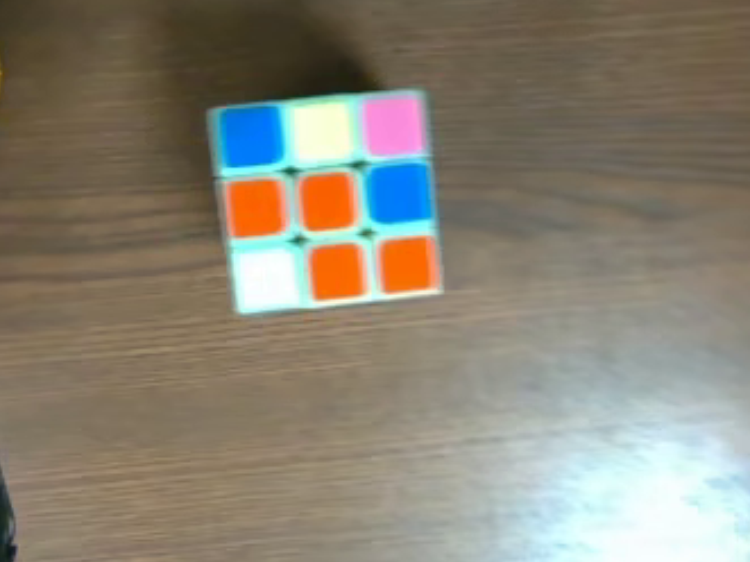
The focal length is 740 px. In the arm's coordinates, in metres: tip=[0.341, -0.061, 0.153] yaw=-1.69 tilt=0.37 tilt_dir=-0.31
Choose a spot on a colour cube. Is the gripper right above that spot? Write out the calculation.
Colour cube: pixel (322, 157)
Going straight down, the gripper lands at: (333, 292)
Error right in the image ≈ -0.003 m
Error up in the image ≈ 0.046 m
Image right, in the arm's axes = (cos(yaw), sin(yaw)) = (cos(-1.69), sin(-1.69)) = (-0.119, -0.993)
Image up, in the arm's axes = (-sin(yaw), cos(yaw)) = (0.993, -0.119)
Move = error right × image right + error up × image up = -0.003 × (-0.119, -0.993) + 0.046 × (0.993, -0.119) = (0.046, -0.002) m
Target = tip + move = (0.341, -0.061) + (0.046, -0.002) = (0.387, -0.063) m
Distance to move = √(0.046² + (-0.002)²) = 0.046 m
Lined up (within 0.02 m)? 0.046 ≥ 0.02, so no
